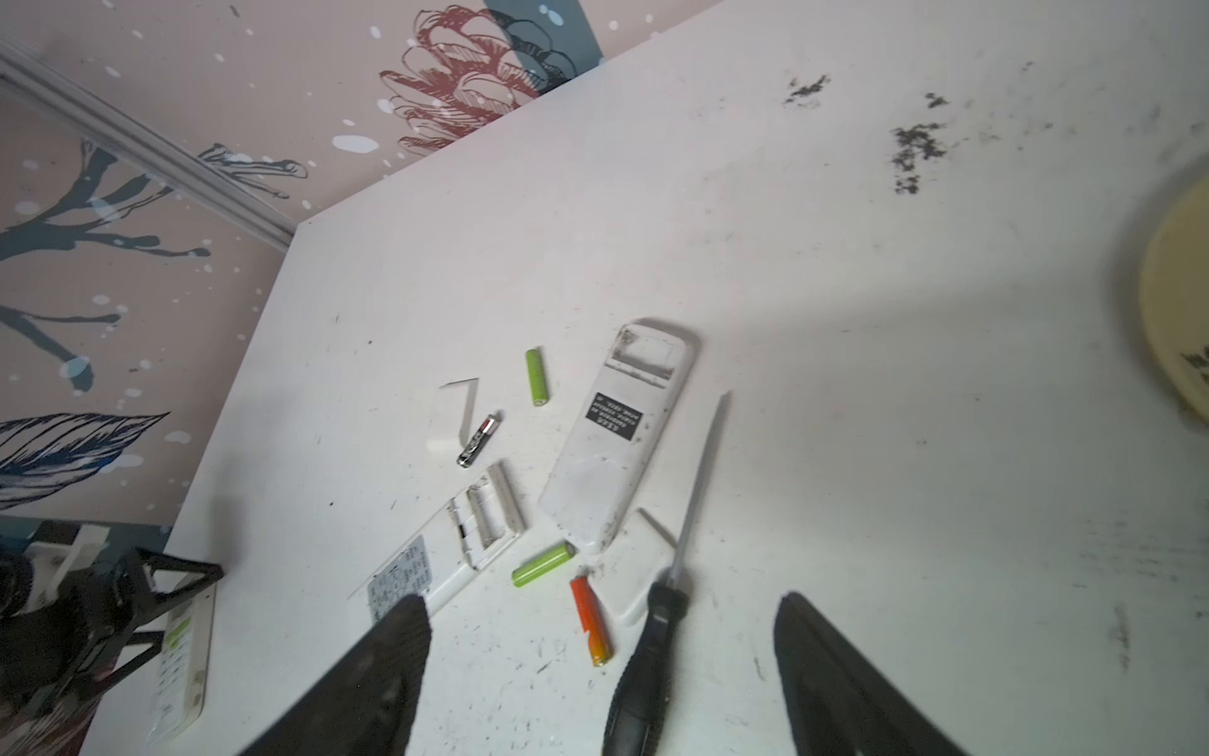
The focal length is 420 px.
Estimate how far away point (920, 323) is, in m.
0.213
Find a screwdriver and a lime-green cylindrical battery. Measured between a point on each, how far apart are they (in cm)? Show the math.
Screwdriver: at (640, 699), depth ≈ 20.3 cm
Lime-green cylindrical battery: at (543, 562), depth ≈ 25.9 cm
Gap in the image plane ≈ 6.6 cm
Depth gap = 25.9 − 20.3 = 5.6 cm
Distance = √(gap in the image plane² + depth gap²) = √(6.6² + 5.6²) = 8.7 cm
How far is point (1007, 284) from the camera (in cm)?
20.1
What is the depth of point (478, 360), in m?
0.368
